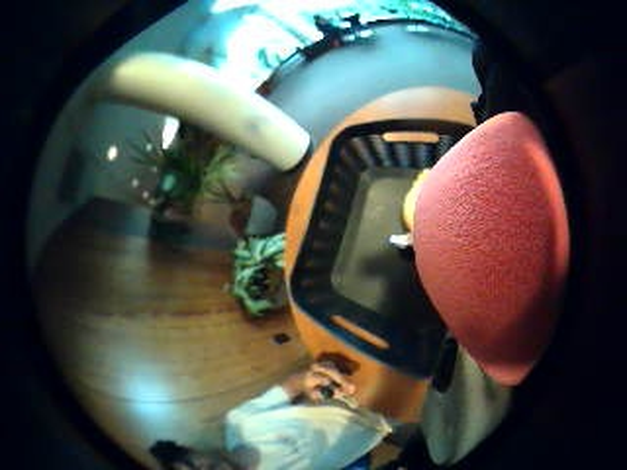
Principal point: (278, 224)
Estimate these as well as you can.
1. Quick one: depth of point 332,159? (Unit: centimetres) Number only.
30.7
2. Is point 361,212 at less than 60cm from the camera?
Yes
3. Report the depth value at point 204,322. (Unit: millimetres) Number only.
845
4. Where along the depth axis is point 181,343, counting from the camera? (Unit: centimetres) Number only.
60.4
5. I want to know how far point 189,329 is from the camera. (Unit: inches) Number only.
28.6
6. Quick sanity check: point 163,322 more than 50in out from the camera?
No
